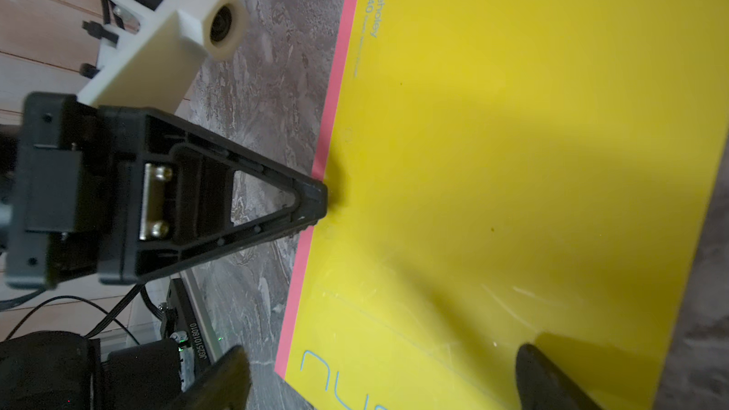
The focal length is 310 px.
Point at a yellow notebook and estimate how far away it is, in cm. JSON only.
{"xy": [545, 49], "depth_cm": 10.2}
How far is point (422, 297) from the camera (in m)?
0.129
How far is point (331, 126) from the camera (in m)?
0.179
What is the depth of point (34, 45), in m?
0.346
